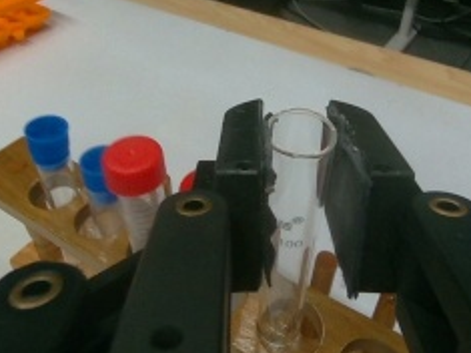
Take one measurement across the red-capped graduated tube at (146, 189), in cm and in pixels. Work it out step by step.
Physical span ≈ 1.6 cm
Edge pixels: (119, 197), (165, 184)
Apparent span = sqrt((165 - 119)^2 + (197 - 184)^2) = 48 px
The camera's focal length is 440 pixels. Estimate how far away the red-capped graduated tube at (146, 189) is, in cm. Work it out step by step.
Depth = focal length * physical span / apparent span = 440 * 1.6 / 48 = 14.7 cm
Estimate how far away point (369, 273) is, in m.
0.08
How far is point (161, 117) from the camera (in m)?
0.37
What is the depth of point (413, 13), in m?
1.69
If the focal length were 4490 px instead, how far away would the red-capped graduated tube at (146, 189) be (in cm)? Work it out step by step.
Depth = focal length * physical span / apparent span = 4490 * 1.6 / 48 = 149.7 cm
